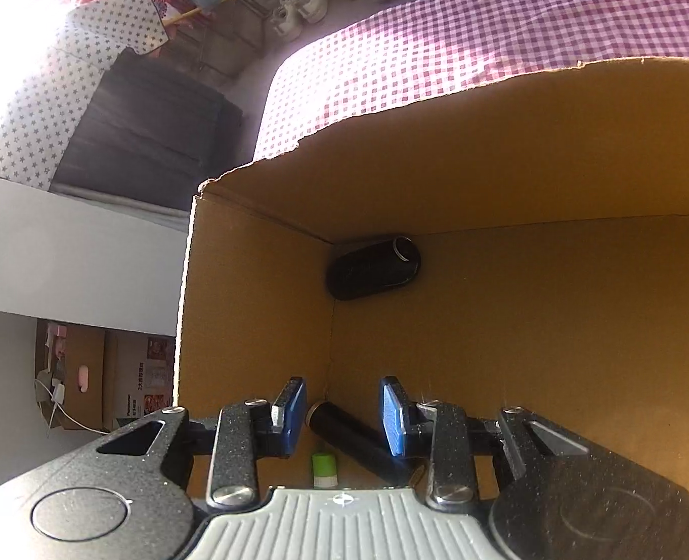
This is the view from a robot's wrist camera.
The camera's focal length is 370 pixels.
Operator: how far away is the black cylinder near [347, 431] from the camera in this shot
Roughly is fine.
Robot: Roughly 0.20 m.
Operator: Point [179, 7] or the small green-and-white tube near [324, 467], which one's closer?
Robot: The small green-and-white tube near [324, 467] is closer.
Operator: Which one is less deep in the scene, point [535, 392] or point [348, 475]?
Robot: Point [535, 392] is closer to the camera.
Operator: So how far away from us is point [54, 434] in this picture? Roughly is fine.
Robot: I'd say 0.92 m.
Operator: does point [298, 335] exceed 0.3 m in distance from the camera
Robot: No.
